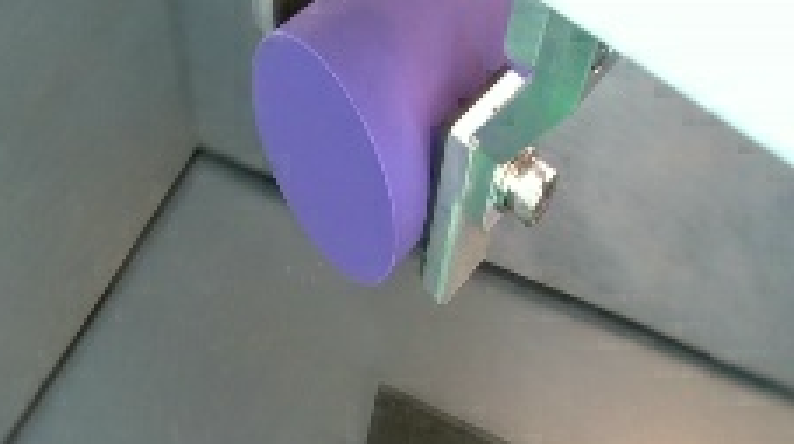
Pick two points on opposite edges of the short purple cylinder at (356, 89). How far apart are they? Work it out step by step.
Actual size ~ 4.4 cm
Opposite edges: (264, 46), (438, 127)
Apparent size = sqrt((438 - 264)**2 + (127 - 46)**2) = 192 px
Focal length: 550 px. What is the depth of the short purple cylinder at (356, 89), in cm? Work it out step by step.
Depth = focal length * actual size / apparent size = 550 * 4.4 / 192 = 12.6 cm
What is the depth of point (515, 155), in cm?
10.6
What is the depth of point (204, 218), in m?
0.43
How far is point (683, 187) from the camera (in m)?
0.37
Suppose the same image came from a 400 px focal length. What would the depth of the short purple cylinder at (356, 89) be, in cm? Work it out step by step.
Depth = focal length * actual size / apparent size = 400 * 4.4 / 192 = 9.2 cm
